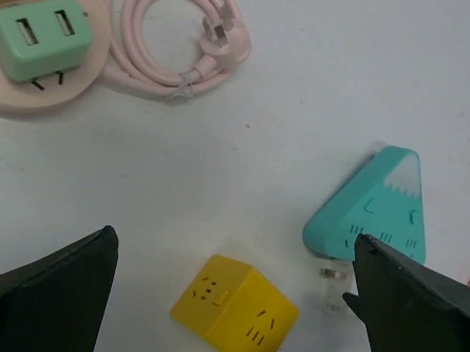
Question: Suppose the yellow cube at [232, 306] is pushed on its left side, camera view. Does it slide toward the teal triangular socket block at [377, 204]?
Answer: yes

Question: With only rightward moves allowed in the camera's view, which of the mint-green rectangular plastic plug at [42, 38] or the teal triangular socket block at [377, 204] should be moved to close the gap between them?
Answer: the mint-green rectangular plastic plug

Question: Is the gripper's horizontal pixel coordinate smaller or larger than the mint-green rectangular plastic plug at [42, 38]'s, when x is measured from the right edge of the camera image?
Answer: smaller

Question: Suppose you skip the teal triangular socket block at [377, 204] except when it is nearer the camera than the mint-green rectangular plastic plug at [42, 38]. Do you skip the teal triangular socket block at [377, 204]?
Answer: yes

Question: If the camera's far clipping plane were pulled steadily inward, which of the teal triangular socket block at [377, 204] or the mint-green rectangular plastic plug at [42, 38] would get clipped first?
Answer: the teal triangular socket block

